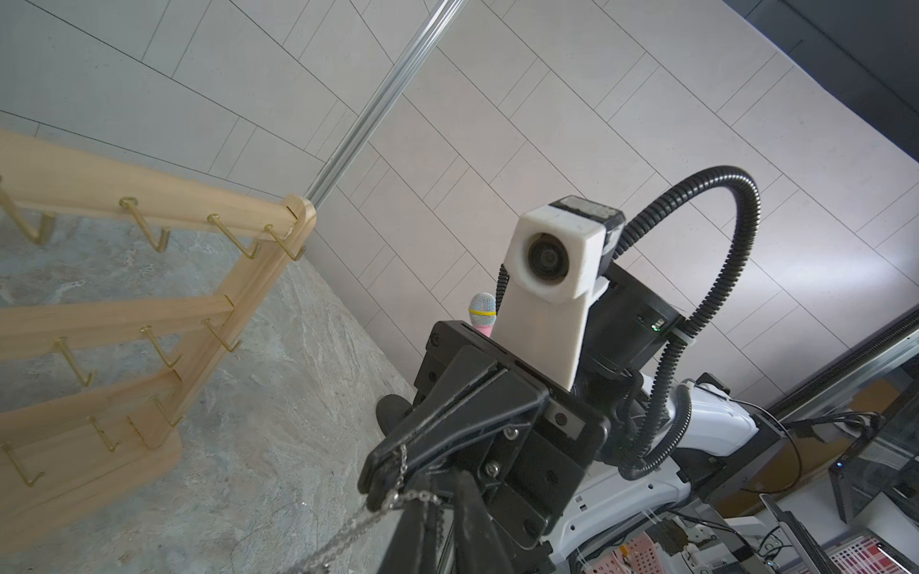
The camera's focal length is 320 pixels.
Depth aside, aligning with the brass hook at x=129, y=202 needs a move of one hundred forty millimetres to the left and sixty-one millimetres up.
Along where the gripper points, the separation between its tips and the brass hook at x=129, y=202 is eighty-three millimetres.
